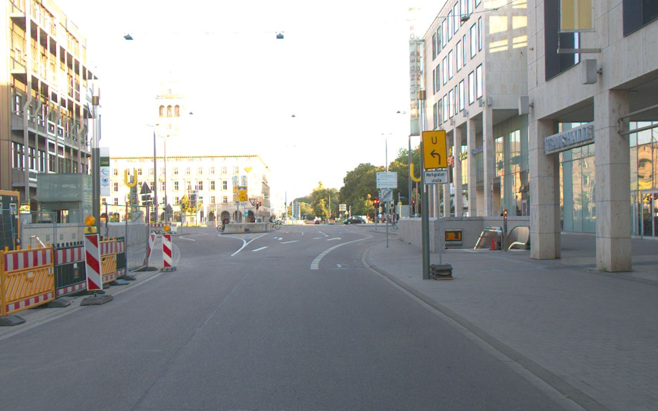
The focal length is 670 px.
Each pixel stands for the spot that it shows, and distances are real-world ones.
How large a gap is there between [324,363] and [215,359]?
1.16 metres

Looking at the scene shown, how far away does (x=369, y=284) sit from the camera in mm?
15602

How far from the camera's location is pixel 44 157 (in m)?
57.0

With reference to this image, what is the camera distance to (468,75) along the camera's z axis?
5723cm

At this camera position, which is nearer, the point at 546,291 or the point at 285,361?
the point at 285,361

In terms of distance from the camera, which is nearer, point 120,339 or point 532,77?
point 120,339

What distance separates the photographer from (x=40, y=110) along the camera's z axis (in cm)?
5187

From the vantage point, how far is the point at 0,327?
31.6ft

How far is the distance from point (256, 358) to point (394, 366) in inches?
59.1

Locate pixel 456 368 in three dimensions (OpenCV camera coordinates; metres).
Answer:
(1.29, 1.57, 6.79)

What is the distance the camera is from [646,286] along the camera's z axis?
13.2 metres

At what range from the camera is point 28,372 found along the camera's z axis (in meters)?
6.70

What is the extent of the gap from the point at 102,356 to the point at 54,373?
2.57 ft

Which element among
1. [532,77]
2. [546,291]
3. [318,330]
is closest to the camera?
[318,330]

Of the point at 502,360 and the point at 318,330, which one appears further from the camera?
the point at 318,330

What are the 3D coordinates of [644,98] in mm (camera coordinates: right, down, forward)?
(8362, -2693, 18028)

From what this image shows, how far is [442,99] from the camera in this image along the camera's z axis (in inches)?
2664

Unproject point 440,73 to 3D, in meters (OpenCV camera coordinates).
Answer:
(11.28, -12.83, 68.58)

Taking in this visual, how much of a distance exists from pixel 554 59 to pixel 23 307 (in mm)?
16501

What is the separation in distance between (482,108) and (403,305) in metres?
43.2

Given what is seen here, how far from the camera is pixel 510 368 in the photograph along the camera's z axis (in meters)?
6.89

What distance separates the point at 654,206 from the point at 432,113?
4062cm

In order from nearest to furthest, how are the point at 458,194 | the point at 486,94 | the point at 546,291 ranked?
the point at 546,291, the point at 486,94, the point at 458,194
